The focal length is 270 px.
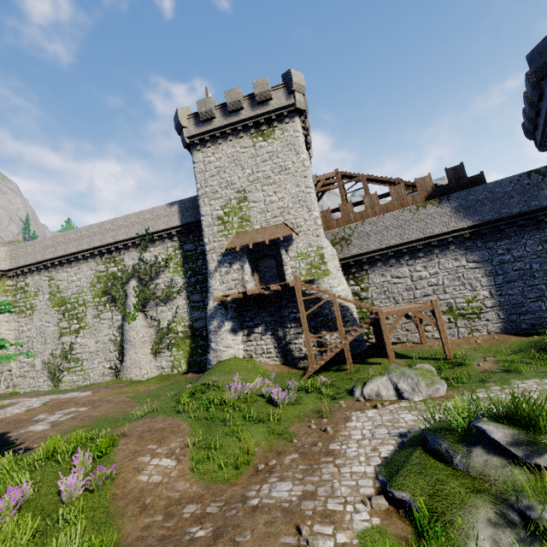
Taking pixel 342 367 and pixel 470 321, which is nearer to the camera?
pixel 342 367

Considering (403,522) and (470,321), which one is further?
(470,321)

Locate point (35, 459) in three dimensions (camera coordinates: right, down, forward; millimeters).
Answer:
(-7384, 5767, 8484)

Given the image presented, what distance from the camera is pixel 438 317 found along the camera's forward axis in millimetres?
15180

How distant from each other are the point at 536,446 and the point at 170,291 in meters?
25.6

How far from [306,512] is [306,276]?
52.8 feet

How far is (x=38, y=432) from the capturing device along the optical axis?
14852 mm

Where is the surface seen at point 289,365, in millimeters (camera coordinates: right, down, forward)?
(1153, 6698, 19938)

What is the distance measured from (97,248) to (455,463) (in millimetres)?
32171

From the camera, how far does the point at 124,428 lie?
10.8m

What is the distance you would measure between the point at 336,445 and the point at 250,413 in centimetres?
413

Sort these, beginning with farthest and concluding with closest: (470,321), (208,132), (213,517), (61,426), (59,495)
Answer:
1. (208,132)
2. (470,321)
3. (61,426)
4. (59,495)
5. (213,517)

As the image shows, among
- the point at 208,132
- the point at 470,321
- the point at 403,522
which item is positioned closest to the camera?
the point at 403,522

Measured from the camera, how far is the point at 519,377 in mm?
10977

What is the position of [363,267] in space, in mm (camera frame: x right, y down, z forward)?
(7346, -453, 22281)

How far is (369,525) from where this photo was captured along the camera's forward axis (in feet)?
17.1

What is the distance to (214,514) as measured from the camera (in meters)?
6.09

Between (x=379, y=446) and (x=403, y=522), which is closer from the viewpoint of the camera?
(x=403, y=522)

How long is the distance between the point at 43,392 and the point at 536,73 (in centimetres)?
4364

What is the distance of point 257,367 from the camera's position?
19125 millimetres

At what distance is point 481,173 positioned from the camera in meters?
19.2

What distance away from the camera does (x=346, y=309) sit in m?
20.0

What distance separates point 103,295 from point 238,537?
1116 inches
